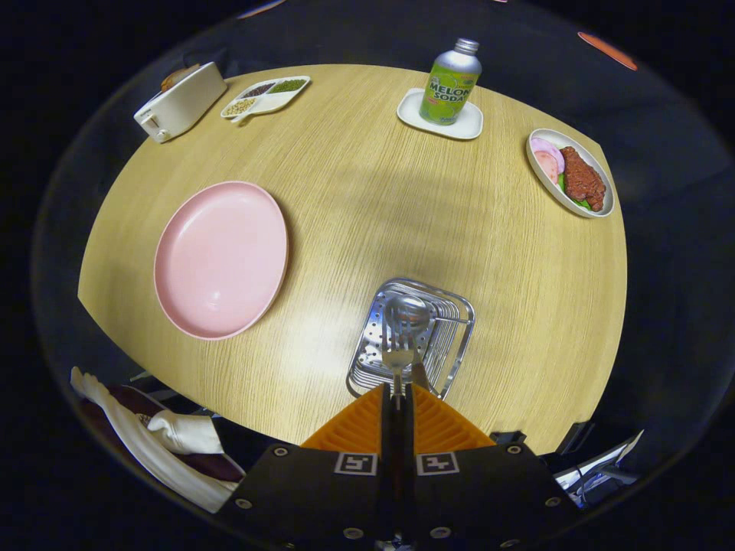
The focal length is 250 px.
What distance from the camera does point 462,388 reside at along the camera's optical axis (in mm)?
230

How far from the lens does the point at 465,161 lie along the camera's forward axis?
0.29 metres

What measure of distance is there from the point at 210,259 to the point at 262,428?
0.772ft

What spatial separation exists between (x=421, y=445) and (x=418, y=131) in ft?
1.28

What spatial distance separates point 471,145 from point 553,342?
330 millimetres

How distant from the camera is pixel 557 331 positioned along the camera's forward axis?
241 millimetres

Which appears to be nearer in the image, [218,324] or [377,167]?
[218,324]

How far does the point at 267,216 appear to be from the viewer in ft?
0.86

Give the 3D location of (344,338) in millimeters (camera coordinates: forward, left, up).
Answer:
(245, 25, -72)

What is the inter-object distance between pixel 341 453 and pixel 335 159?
13.08 inches

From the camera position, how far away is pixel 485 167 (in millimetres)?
286

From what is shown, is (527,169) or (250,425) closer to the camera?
(250,425)

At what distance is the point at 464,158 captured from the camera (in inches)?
11.38

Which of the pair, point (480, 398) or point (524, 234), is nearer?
point (480, 398)

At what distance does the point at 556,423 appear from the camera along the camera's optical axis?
0.21m

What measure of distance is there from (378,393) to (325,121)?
0.39 meters

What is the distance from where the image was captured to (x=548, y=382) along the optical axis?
0.23 m

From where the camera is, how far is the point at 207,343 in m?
0.24

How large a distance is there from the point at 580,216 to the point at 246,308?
476 millimetres

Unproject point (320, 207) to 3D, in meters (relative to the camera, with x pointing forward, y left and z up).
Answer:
(0.277, 0.056, 0.089)

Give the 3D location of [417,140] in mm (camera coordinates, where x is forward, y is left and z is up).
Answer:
(296, -63, 217)
